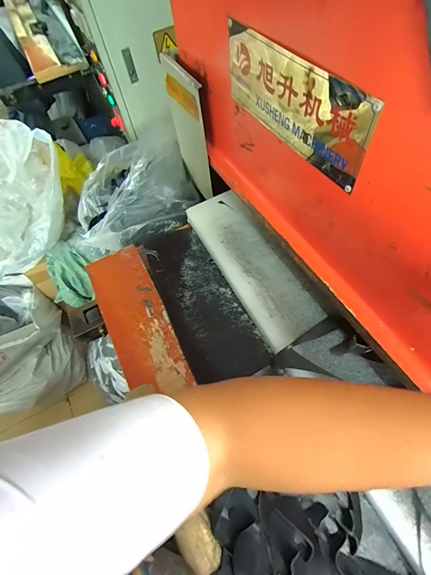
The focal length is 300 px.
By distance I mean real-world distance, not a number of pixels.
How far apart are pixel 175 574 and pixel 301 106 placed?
0.463m

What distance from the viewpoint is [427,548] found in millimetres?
336

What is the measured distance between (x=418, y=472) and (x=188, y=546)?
0.283 metres

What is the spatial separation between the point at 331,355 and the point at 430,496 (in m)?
0.197

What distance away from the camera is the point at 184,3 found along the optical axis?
0.468 metres

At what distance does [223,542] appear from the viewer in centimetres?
35.7

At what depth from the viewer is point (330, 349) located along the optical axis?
0.465 m

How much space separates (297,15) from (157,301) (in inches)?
17.38

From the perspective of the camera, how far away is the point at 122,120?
3.458ft

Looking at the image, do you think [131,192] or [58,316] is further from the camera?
[58,316]

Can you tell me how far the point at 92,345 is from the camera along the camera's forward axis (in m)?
1.297

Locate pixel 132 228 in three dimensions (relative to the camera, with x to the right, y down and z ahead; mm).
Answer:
(-195, -138, 696)

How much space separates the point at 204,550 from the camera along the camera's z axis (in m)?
0.340

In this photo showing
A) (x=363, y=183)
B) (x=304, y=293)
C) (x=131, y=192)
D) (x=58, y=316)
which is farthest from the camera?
(x=58, y=316)

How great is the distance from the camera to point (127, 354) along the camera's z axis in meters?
0.517

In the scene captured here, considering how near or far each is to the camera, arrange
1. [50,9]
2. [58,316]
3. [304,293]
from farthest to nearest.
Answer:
1. [50,9]
2. [58,316]
3. [304,293]

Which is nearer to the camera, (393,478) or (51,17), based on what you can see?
(393,478)

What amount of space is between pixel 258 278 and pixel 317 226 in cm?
15.2

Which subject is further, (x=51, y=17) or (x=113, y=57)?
(x=51, y=17)

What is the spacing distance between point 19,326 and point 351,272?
1325 millimetres

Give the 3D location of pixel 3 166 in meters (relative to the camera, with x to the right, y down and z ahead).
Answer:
(-0.656, -0.374, 0.912)

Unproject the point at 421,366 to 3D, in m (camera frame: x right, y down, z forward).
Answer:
(0.256, 0.098, 0.367)

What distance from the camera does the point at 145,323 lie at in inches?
21.25
